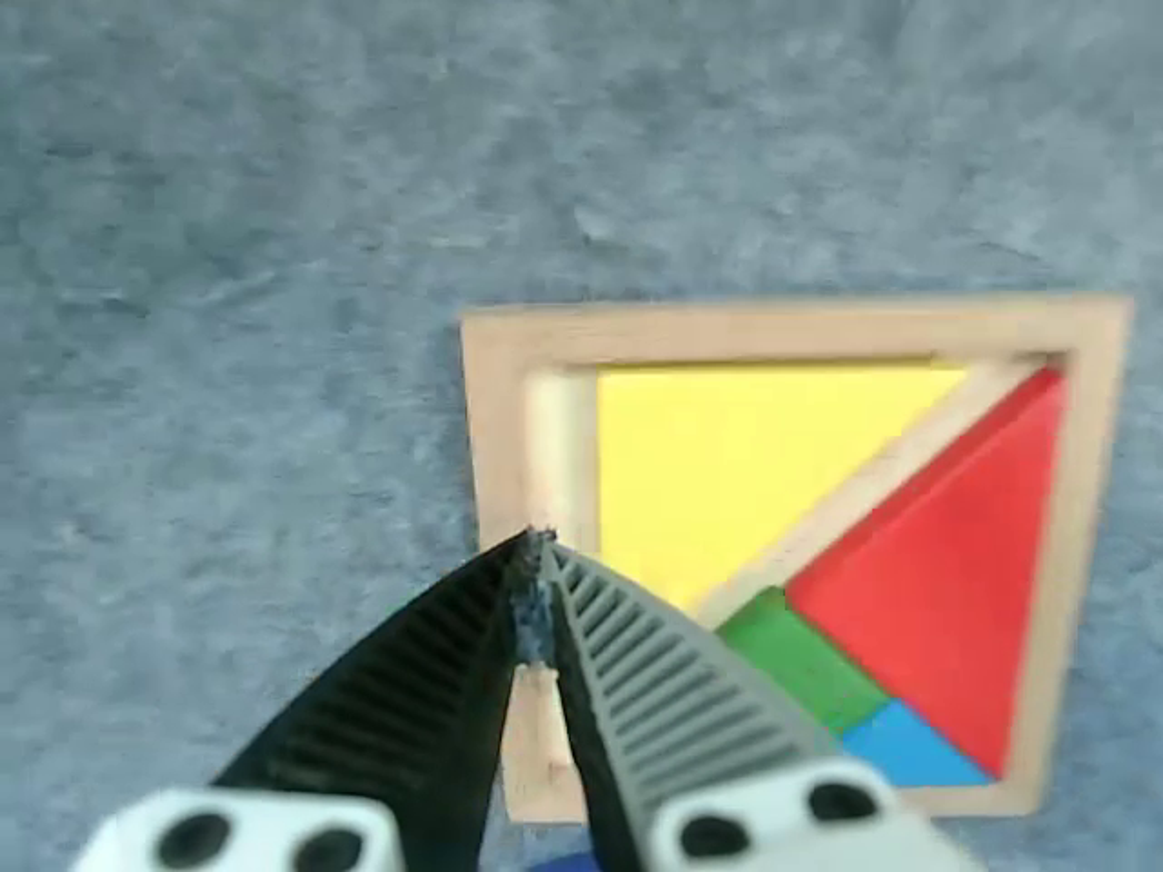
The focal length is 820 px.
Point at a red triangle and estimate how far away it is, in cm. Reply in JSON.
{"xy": [922, 591], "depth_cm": 17.0}
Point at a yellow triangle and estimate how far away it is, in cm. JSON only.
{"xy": [716, 455], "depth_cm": 16.3}
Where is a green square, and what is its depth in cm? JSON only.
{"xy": [765, 631], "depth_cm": 17.4}
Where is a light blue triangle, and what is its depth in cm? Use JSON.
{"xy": [894, 740], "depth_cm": 18.3}
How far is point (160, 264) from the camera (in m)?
0.160
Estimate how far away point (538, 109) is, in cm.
15.0
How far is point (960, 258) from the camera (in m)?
0.156
